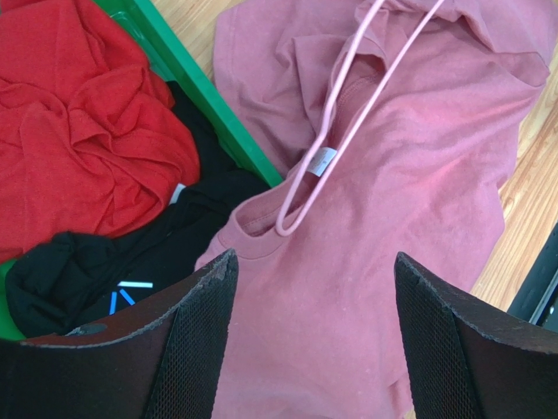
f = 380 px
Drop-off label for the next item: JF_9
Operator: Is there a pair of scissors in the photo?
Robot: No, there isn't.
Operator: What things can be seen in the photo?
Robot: Pink, red and black cloth, a pink hanger, a green bin, gripper fingers
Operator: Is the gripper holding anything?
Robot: The gripper's fingers are apart and nothing is held between them.
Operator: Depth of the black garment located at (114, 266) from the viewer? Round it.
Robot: 31 cm
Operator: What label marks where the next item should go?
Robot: The next item should go to JF_9.
